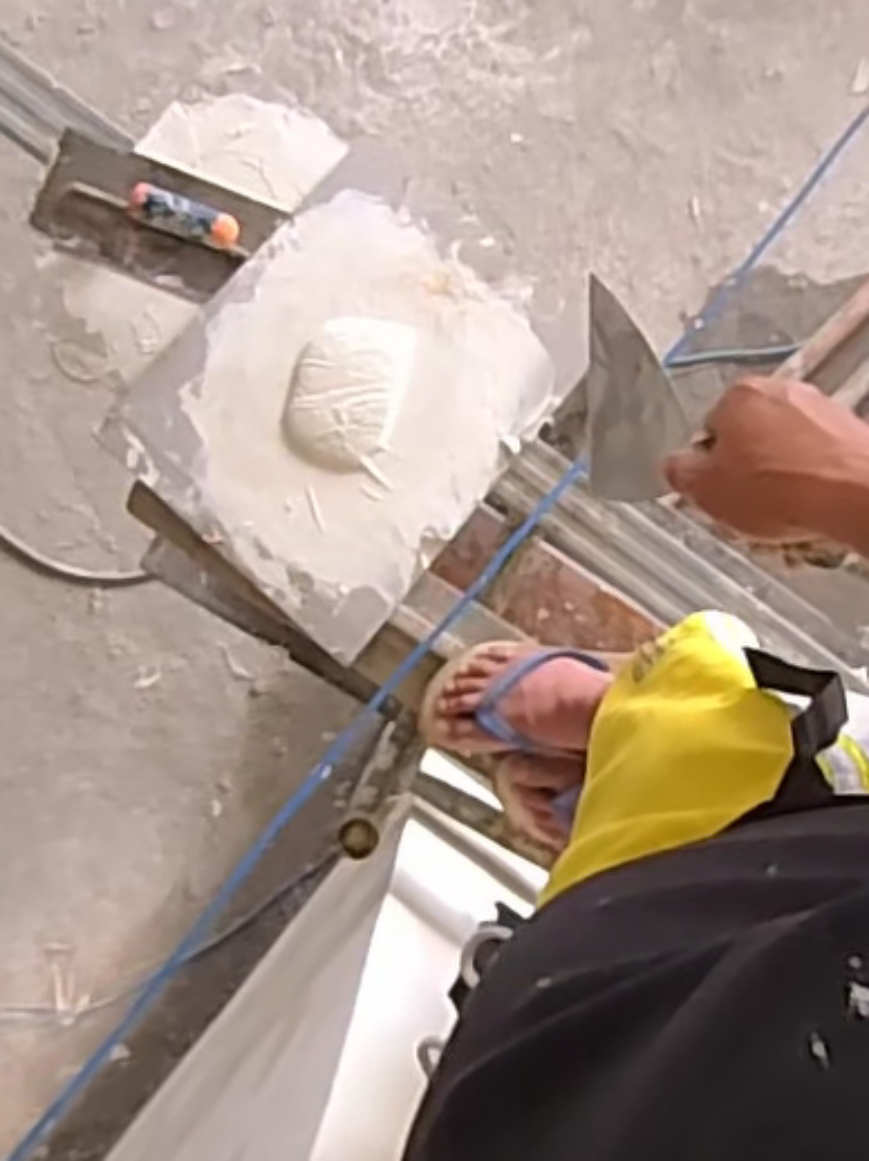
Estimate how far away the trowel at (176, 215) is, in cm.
137.0
